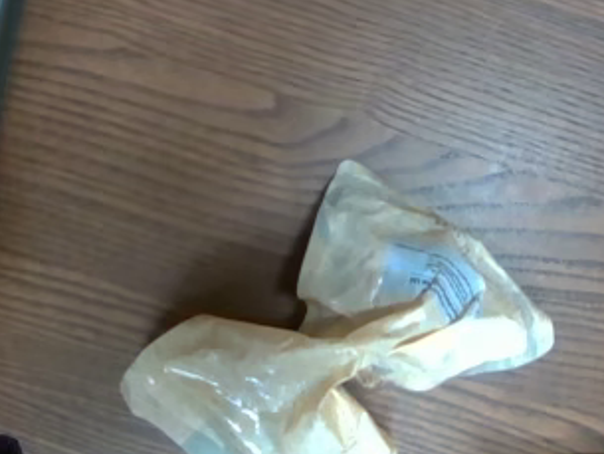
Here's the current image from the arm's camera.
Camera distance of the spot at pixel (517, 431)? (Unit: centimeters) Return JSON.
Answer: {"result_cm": 35.3}
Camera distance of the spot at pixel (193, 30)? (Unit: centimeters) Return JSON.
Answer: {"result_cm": 34.8}
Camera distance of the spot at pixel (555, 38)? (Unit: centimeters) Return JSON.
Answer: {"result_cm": 34.2}
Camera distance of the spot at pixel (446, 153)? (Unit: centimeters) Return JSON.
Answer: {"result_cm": 34.7}
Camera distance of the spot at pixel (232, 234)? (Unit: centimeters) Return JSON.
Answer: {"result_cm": 35.3}
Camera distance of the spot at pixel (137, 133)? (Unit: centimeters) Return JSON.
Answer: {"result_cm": 35.1}
